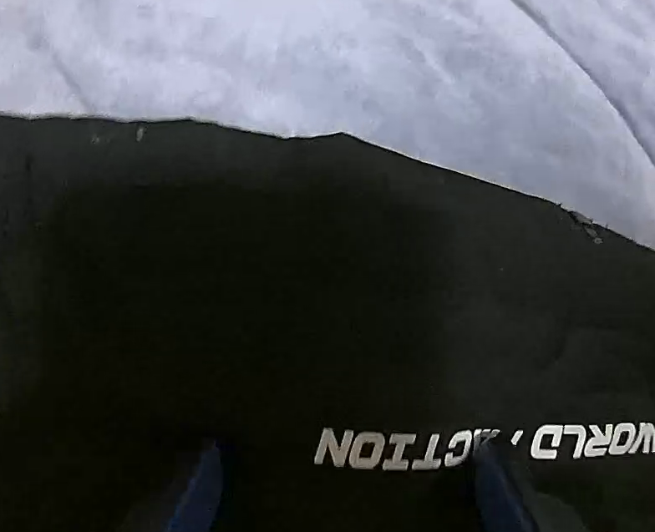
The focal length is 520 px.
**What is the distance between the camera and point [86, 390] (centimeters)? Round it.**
12 cm.

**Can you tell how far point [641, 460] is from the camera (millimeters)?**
146 mm.

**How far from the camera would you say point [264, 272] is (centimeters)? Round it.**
14 cm.

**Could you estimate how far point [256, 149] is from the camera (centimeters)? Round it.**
15 cm.

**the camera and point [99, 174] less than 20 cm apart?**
Yes.

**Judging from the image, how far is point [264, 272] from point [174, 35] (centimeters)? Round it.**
10 cm.

